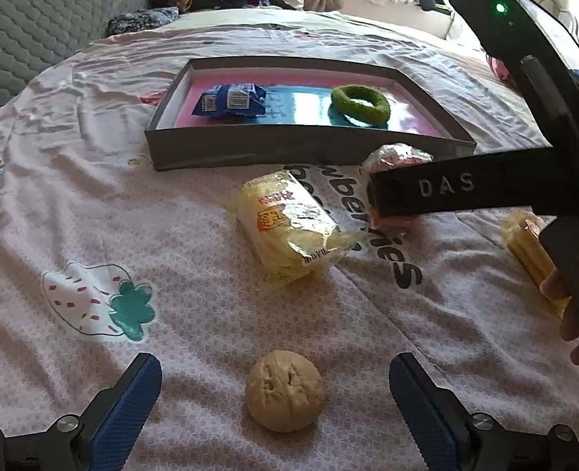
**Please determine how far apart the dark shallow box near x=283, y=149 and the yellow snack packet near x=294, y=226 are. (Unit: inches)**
4 inches.

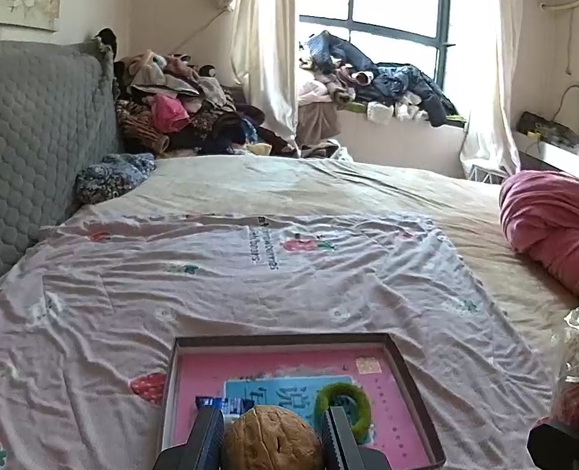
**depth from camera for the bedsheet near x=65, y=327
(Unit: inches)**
20 inches.

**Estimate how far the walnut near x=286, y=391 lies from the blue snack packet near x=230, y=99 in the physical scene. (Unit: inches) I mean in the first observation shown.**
11 inches.

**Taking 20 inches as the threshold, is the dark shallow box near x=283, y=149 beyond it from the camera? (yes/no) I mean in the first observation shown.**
No.

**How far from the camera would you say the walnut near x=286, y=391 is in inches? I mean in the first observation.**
4 inches.

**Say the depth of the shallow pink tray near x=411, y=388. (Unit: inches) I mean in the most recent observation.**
17 inches.

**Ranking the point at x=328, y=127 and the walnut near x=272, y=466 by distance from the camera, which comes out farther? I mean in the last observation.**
The point at x=328, y=127.

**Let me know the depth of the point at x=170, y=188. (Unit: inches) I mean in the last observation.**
48 inches.

